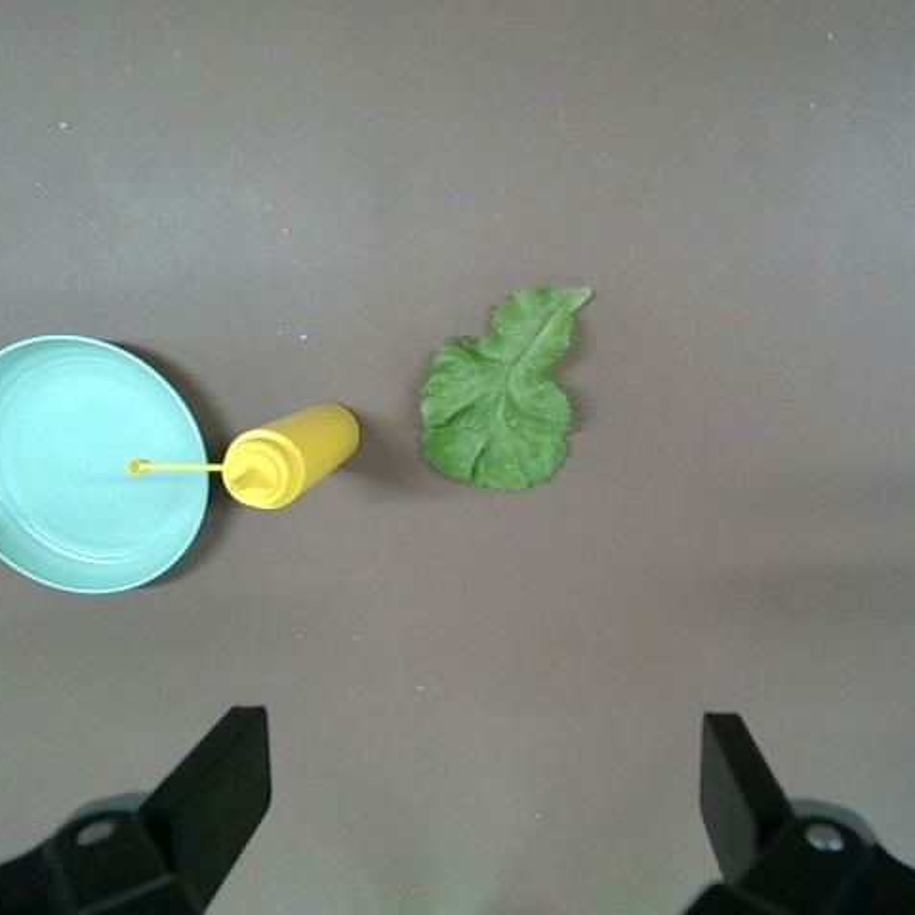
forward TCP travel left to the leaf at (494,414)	39.5 centimetres.
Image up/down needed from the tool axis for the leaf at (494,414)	Up.
